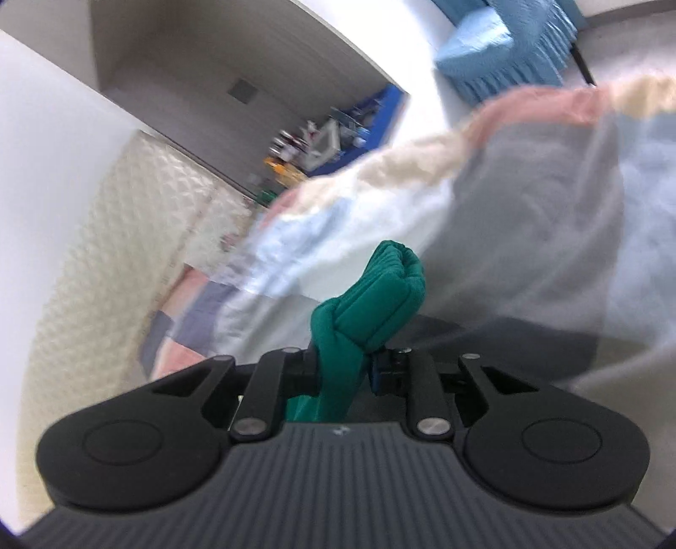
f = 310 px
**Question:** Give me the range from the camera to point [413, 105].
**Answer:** About 84.5 cm.

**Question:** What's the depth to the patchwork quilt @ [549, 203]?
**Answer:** About 16.3 cm.

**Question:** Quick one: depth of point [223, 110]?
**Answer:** About 96.5 cm.

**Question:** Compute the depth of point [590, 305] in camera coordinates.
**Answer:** About 11.7 cm.

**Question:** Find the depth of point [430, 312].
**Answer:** About 21.3 cm.

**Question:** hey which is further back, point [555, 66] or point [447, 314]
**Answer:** Point [555, 66].

